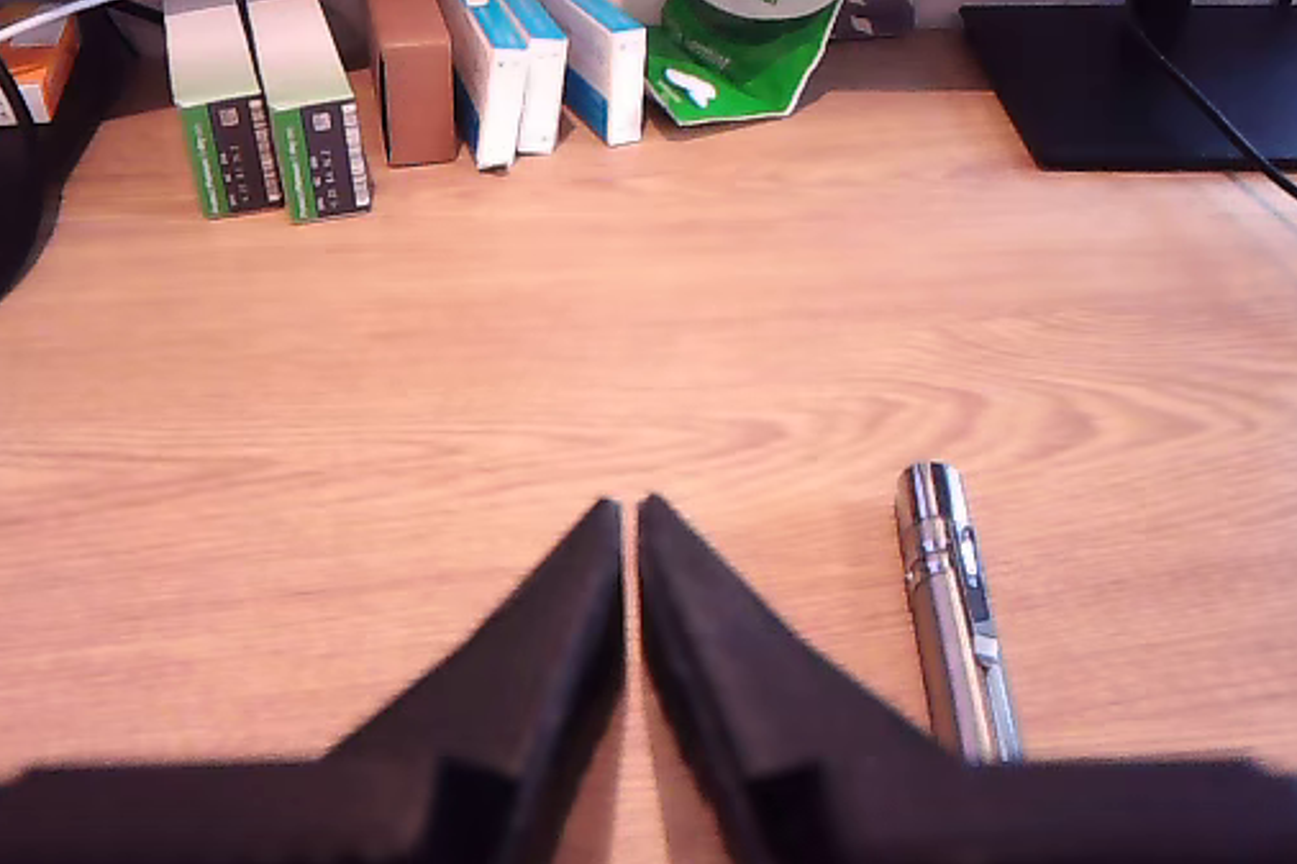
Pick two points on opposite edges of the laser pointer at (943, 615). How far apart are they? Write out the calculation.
Physical size ≈ 1.8 cm
Opposite edges: (914, 621), (990, 607)
Apparent size = sqrt((990 - 914)^2 + (621 - 607)^2) = 77 px
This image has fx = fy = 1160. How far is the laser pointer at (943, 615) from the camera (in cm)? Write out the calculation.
Depth = focal length * physical size / apparent size = 1160 * 1.8 / 77 = 27.1 cm
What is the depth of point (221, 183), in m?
0.445
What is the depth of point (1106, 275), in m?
0.410
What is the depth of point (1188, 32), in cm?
58.5
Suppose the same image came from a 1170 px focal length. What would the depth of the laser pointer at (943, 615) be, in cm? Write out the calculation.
Depth = focal length * physical size / apparent size = 1170 * 1.8 / 77 = 27.4 cm
